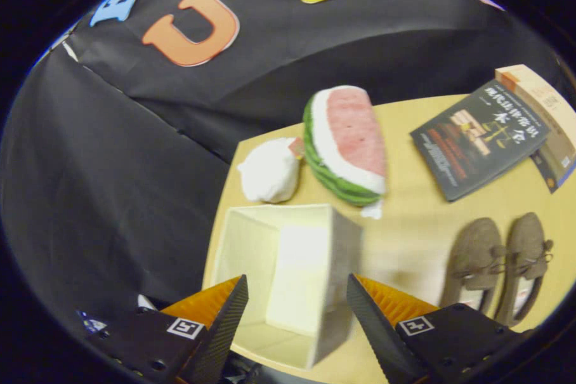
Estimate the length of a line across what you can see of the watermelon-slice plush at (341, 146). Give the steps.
Physical size ≈ 13.9 cm
Edges: (305, 149), (383, 143)
Size in the image = sqrt((383 - 305)^2 + (149 - 143)^2) = 78 px
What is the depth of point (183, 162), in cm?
80.7
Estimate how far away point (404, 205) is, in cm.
34.5
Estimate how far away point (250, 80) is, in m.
0.538
